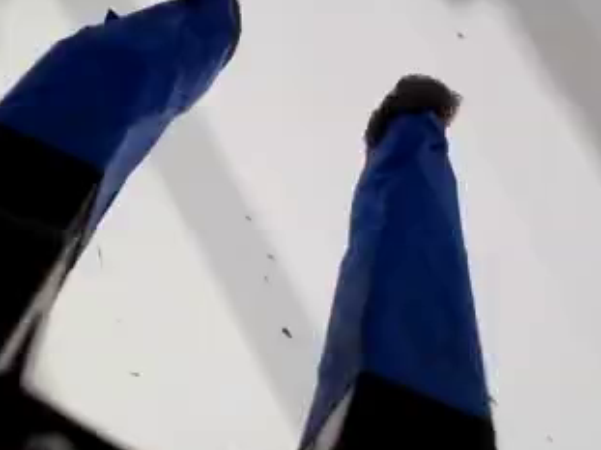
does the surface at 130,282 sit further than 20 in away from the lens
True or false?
false
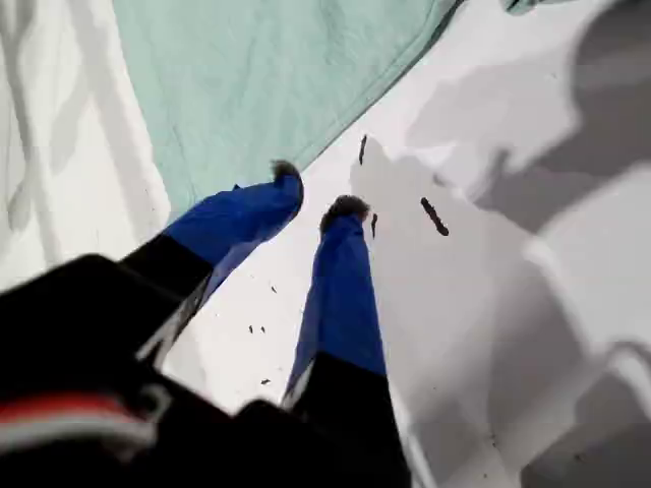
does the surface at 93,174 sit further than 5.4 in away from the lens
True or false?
true
